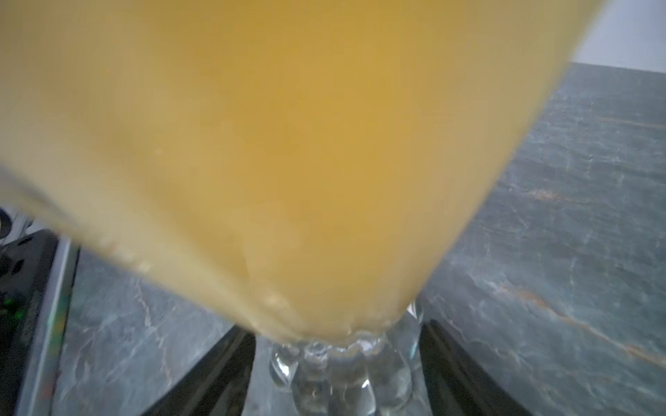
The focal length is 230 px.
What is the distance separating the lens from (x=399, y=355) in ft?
0.395

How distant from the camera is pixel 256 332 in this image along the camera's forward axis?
0.149 metres

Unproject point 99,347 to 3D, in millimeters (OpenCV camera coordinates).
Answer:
(-143, 82, 142)

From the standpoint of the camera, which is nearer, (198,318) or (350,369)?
(350,369)

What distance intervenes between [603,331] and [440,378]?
10.8 cm

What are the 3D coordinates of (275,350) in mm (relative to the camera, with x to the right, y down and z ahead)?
(-32, 76, 128)

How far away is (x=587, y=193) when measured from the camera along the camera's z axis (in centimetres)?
18.1

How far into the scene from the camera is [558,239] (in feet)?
0.514

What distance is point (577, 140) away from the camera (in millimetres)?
228

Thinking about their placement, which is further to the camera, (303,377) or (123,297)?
(123,297)

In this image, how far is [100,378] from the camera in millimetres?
130

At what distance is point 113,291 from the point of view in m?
0.169

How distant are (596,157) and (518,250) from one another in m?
0.142

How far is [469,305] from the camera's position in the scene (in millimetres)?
134

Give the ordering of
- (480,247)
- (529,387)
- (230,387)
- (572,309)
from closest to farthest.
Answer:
(230,387), (529,387), (572,309), (480,247)

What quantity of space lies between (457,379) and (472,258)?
0.104 meters

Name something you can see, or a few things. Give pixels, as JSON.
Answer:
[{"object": "amber bowl", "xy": [288, 144]}]

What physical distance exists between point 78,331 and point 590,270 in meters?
0.322
